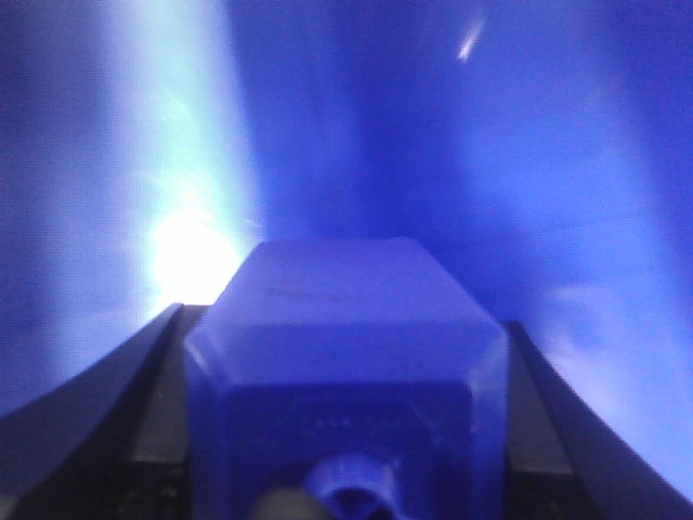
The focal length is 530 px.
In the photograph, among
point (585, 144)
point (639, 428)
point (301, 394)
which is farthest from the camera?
point (585, 144)

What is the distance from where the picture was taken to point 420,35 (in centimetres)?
25.6

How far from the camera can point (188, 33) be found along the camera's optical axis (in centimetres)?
25.2

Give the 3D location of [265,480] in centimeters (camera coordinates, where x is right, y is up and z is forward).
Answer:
(-0.9, -3.2, 7.1)

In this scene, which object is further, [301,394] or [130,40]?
[130,40]

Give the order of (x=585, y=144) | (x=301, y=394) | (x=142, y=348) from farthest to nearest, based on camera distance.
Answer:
(x=585, y=144) → (x=142, y=348) → (x=301, y=394)

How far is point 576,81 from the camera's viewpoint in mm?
253

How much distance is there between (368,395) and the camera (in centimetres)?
6.8

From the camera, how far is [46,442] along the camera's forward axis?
2.50 inches

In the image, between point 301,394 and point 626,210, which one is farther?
point 626,210

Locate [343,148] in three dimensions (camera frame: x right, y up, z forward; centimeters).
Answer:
(0.5, 4.1, 24.9)

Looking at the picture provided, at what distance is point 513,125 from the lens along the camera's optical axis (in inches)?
9.85

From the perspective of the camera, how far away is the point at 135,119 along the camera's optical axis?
0.245 meters

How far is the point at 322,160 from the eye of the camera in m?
0.247

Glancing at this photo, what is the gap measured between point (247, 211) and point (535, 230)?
130 millimetres

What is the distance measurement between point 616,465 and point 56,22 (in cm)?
27.8

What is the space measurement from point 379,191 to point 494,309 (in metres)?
0.073

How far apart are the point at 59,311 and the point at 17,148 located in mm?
76

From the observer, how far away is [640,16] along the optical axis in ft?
0.803

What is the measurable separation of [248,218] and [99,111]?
85 mm

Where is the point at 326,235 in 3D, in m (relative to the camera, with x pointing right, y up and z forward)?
(-0.003, 0.001, 0.242)

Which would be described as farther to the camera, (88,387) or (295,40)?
(295,40)

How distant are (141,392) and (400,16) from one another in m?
0.226
